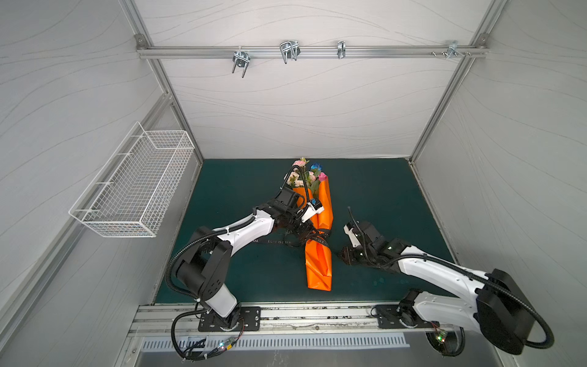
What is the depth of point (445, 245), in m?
0.934
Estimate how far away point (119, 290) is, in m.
0.689
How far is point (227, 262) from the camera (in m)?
0.466
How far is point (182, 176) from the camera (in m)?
0.739
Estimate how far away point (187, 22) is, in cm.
77.1
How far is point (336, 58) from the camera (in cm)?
81.5
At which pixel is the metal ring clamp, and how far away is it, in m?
(341, 51), 0.800 m
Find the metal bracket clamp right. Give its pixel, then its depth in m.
(453, 49), 0.782 m
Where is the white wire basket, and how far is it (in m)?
(132, 195), 0.696 m
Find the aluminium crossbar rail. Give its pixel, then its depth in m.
(142, 52), 0.787 m
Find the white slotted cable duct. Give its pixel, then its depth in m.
(386, 339), 0.723 m
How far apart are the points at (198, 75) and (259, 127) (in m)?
0.330
